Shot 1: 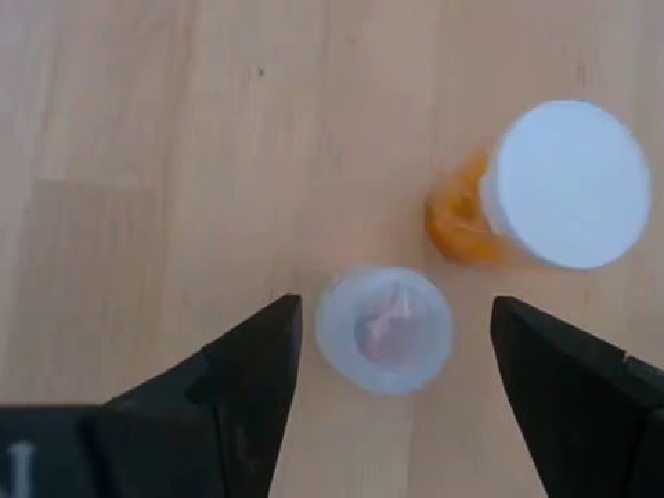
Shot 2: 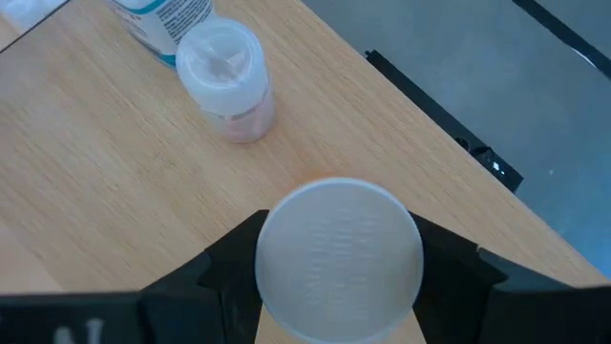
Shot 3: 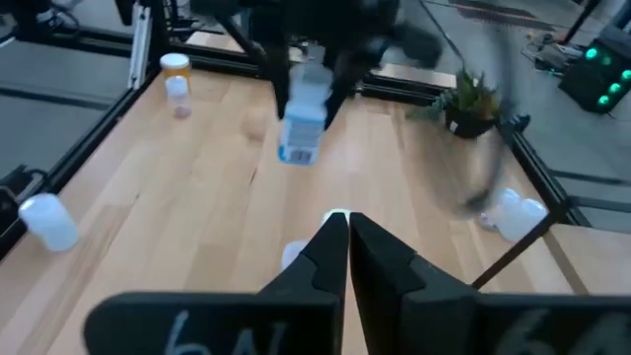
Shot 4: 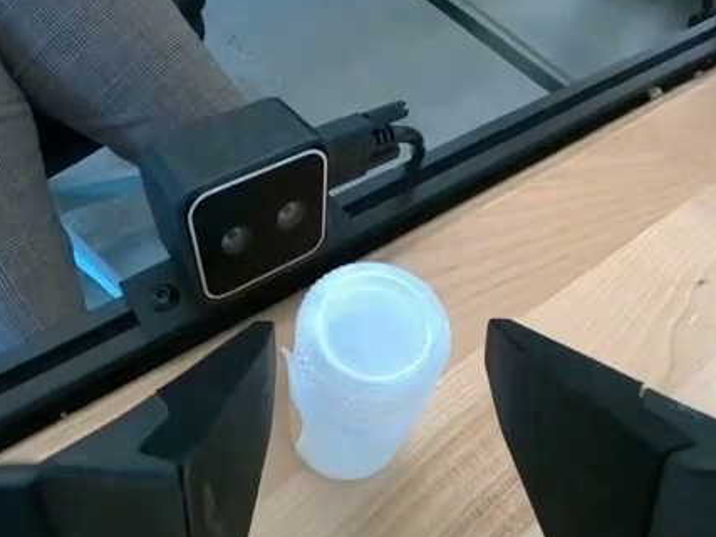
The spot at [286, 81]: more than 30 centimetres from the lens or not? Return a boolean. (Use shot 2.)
false
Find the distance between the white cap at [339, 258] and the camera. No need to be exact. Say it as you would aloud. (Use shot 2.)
eight centimetres
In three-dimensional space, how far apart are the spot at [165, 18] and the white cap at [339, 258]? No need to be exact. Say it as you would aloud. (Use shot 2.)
twelve centimetres
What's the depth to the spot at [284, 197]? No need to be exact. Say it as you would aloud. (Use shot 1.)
seventeen centimetres
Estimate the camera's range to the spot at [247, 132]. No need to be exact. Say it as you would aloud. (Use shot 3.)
fifty-four centimetres
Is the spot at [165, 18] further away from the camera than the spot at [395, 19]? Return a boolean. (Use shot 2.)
false
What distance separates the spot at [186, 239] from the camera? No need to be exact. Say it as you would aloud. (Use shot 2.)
fifteen centimetres
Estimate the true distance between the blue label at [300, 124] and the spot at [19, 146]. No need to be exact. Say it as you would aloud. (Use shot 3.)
two hundred five centimetres
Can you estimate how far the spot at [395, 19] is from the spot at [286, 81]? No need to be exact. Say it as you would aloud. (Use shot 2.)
one hundred twenty-nine centimetres
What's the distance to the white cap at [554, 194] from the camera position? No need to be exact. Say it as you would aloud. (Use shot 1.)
eleven centimetres
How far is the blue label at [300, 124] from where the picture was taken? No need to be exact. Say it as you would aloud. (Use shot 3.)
twenty-seven centimetres
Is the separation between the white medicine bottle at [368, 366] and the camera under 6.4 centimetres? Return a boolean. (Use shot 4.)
false
